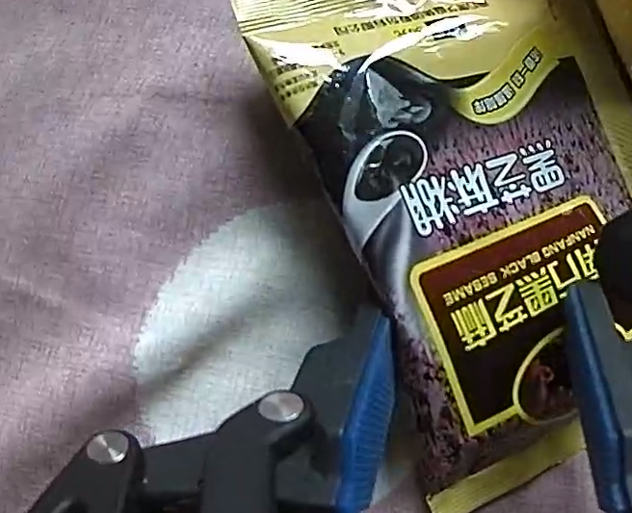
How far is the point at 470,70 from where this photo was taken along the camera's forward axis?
121 millimetres

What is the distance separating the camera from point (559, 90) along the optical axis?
124 millimetres

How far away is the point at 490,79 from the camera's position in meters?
0.121

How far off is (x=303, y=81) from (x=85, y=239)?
60mm

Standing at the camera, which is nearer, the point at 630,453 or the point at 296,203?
the point at 630,453

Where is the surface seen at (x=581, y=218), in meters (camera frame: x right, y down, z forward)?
(0.056, -0.007, 0.117)

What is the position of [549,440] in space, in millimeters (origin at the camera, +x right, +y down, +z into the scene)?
(48, 42, 119)

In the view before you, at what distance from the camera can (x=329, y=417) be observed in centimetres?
8.6

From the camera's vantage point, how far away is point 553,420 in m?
0.114

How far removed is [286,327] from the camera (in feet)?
0.409

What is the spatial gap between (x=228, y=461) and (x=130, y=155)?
0.077 metres

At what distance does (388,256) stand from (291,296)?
1.01 inches

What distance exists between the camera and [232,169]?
0.130 meters

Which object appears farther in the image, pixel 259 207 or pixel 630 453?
pixel 259 207

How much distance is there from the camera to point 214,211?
128mm

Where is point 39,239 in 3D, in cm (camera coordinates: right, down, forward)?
(-6.4, -0.1, 12.5)

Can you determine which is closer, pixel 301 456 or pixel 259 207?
pixel 301 456

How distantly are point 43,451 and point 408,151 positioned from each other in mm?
104

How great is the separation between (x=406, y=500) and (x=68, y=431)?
0.073 metres

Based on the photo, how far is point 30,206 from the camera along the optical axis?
126 mm

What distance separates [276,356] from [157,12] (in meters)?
0.086
